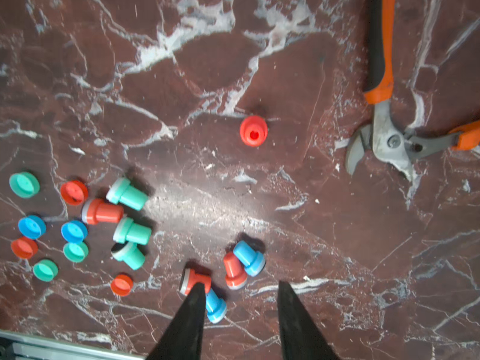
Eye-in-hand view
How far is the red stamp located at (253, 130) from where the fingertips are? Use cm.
about 12 cm
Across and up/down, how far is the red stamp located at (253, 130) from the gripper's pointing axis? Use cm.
right: 1 cm, then up: 4 cm
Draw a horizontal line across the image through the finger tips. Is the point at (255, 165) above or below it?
above
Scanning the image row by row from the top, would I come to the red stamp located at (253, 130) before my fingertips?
yes
